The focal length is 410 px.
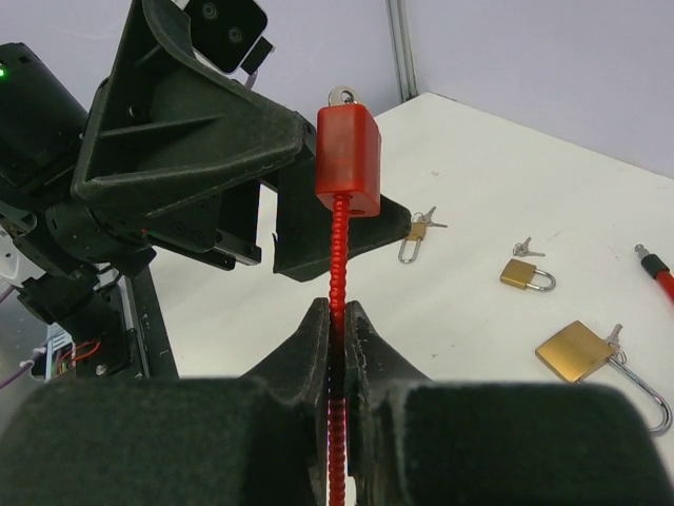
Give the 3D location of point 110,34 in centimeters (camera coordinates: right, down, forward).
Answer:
(-38.3, -37.1, 67.7)

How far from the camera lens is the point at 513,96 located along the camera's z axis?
0.735 metres

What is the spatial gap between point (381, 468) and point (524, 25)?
774mm

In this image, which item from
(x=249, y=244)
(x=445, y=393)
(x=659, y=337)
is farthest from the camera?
(x=659, y=337)

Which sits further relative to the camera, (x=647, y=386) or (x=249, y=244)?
(x=647, y=386)

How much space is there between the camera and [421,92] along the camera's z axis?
97.1cm

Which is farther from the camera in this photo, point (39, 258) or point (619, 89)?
point (619, 89)

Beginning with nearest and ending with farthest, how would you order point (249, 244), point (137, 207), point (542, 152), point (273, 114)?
point (273, 114)
point (137, 207)
point (249, 244)
point (542, 152)

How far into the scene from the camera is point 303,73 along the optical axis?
86.4 cm

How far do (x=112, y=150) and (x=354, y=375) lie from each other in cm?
11.9

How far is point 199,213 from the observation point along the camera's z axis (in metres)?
0.181

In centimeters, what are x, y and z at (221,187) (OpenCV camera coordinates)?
(-3.7, -2.2, 12.8)

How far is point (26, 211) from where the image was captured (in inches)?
9.92

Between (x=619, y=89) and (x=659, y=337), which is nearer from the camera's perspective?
(x=659, y=337)

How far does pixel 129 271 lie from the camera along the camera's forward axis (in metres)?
0.261

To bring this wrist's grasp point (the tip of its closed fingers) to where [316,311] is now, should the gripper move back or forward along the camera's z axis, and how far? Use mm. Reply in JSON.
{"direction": "back", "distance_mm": 22}

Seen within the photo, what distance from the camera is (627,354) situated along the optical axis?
0.403 m

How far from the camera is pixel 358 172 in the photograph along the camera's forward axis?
13.2 centimetres

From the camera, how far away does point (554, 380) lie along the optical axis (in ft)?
1.320

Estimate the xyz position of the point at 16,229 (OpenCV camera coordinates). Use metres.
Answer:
(-0.210, -0.018, 0.264)

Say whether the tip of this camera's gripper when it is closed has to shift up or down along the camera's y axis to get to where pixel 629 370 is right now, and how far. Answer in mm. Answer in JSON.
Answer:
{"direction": "down", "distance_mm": 89}

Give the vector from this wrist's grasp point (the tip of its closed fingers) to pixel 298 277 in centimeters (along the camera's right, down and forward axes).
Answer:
(-2.0, -0.9, 5.7)

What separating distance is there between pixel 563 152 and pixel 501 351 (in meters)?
0.402

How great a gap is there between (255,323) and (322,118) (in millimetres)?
450

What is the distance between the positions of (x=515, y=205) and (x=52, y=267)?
1.845ft

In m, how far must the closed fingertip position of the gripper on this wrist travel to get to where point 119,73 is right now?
0.119

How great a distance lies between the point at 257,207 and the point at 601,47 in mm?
585
